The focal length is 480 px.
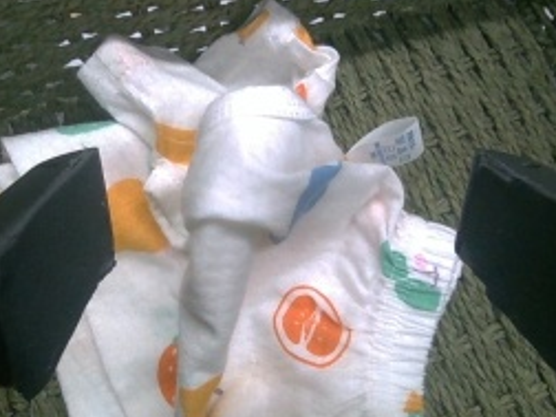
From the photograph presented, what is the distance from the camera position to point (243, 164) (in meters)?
0.121

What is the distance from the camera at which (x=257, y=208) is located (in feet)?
0.392

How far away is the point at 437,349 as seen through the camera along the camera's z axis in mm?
174

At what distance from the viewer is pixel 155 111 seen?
161 mm

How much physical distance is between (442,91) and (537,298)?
0.142m

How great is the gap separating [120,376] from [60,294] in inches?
3.71

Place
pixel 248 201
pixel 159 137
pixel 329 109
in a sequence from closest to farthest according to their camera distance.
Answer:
pixel 248 201, pixel 159 137, pixel 329 109

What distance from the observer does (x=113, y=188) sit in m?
0.170

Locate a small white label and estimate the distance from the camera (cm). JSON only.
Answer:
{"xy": [396, 140], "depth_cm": 16.5}

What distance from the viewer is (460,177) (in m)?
0.197

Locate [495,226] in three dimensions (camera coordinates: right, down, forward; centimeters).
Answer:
(4.2, 0.4, 9.5)

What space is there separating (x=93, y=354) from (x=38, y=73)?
0.354 ft

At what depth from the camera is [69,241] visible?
87 millimetres

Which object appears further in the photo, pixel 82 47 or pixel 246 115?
pixel 82 47

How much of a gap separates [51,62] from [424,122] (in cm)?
15.1

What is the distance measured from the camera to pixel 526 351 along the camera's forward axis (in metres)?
0.175

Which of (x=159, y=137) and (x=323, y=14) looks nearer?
(x=159, y=137)

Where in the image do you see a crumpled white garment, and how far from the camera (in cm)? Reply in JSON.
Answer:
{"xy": [270, 290], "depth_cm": 16.6}

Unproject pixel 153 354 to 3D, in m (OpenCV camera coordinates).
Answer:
(-0.045, 0.052, 0.168)
